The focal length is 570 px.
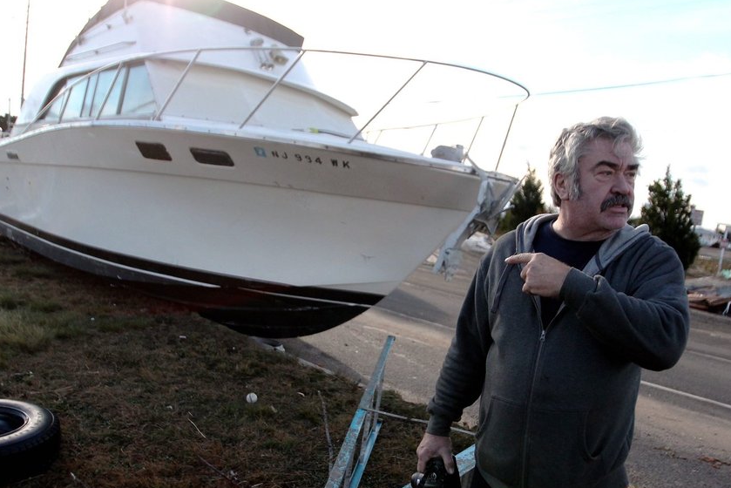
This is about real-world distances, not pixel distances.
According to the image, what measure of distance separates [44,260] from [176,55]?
15.4 ft

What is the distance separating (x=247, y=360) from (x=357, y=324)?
10.7 ft

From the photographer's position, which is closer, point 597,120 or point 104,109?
point 597,120

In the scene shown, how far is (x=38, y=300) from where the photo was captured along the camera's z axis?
5818 millimetres

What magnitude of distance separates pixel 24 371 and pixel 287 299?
7.74 ft

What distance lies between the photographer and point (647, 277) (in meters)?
1.56

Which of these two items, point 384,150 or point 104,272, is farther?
point 104,272

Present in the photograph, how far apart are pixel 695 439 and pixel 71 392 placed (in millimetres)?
4888

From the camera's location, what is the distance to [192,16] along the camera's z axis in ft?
24.0

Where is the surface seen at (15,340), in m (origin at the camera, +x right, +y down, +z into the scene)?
(-2.81, 0.77, 4.38)

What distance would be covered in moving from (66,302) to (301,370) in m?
2.99

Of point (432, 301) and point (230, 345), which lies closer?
point (230, 345)

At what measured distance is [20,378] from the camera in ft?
12.6

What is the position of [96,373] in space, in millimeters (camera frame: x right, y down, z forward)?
(-1988, 955, 4060)

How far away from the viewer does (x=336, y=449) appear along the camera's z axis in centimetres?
345

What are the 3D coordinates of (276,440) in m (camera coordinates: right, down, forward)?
(-0.55, 1.21, 3.43)

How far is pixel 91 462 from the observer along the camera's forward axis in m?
2.86

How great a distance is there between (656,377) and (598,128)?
6090 mm

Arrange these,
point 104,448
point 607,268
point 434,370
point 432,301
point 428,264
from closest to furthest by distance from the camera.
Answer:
point 607,268 → point 104,448 → point 434,370 → point 432,301 → point 428,264

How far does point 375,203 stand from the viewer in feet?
16.8

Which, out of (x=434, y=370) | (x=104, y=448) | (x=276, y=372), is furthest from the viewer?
(x=434, y=370)

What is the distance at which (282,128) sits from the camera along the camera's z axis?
5.93 meters

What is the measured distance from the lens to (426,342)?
719 cm
